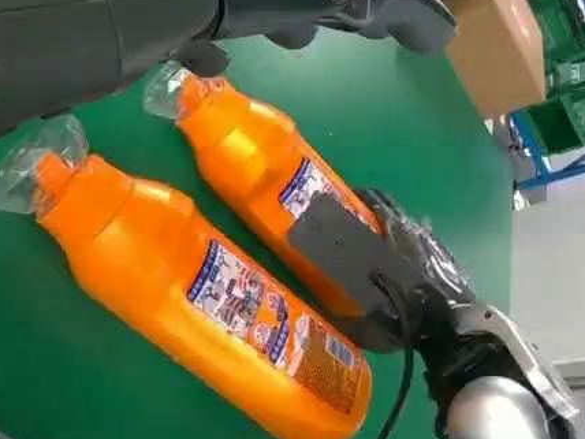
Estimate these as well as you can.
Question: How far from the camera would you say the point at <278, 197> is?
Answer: 0.423 metres

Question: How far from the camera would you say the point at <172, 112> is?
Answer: 0.409 metres

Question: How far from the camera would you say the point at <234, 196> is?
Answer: 0.429 metres

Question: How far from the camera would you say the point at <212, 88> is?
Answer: 0.407 metres

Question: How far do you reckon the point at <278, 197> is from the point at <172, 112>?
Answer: 0.095 metres

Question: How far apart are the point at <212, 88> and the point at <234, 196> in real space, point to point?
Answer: 0.079 metres

